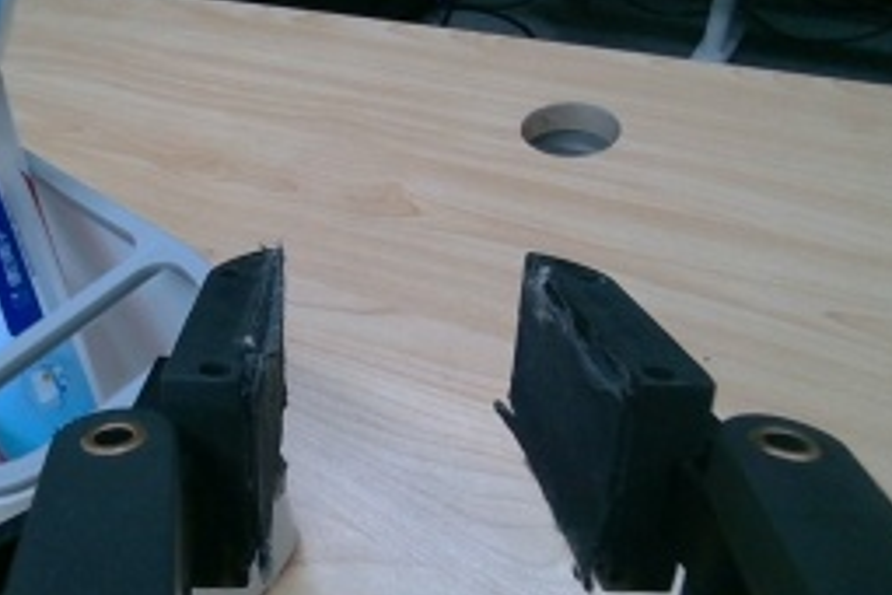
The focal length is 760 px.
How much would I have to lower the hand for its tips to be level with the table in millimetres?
149 mm
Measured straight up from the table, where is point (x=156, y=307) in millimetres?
102 mm
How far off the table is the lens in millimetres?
233 mm
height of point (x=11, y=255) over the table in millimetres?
114 mm
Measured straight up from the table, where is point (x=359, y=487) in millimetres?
0 mm
